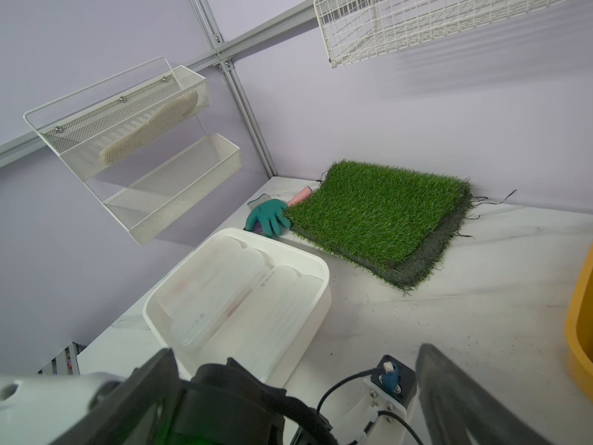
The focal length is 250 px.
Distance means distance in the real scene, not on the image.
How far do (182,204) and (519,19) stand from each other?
67.4cm

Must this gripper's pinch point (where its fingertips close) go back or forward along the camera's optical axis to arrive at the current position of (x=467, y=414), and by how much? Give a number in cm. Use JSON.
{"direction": "back", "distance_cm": 2.8}

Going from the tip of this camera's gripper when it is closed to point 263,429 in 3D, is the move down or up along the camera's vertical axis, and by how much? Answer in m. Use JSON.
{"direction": "down", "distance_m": 0.036}

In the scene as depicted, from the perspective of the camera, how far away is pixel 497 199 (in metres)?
0.49

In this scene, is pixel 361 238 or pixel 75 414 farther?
pixel 361 238

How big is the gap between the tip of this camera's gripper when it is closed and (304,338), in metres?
0.30

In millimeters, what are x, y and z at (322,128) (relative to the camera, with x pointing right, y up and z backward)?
(72, 239, -679)

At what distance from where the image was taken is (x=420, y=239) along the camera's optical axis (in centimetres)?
44.8

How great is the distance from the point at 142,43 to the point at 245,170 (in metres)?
0.42

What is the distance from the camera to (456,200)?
46.5cm

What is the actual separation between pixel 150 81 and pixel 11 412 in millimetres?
694

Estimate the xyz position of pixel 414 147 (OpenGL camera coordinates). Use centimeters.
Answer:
(25.7, 15.4, -54.6)

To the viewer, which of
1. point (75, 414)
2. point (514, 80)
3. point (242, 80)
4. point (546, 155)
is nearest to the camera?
point (75, 414)

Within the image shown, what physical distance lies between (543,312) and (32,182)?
0.91 metres

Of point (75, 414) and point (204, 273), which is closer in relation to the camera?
point (75, 414)

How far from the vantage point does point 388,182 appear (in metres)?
0.57

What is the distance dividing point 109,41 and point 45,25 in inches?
4.19

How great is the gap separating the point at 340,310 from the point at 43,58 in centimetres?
73.7

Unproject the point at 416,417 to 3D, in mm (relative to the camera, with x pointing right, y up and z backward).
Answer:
(139, -211, -296)

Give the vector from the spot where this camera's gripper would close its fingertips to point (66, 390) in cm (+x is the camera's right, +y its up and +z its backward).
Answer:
(-9.3, -1.5, -0.5)

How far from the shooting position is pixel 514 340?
316 millimetres

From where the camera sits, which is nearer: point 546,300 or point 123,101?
point 546,300

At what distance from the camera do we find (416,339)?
35.5 cm

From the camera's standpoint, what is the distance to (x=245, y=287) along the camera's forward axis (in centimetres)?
50.2

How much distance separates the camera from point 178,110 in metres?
0.55

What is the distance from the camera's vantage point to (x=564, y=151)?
394 millimetres

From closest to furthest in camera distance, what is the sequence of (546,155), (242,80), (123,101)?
(546,155) → (123,101) → (242,80)
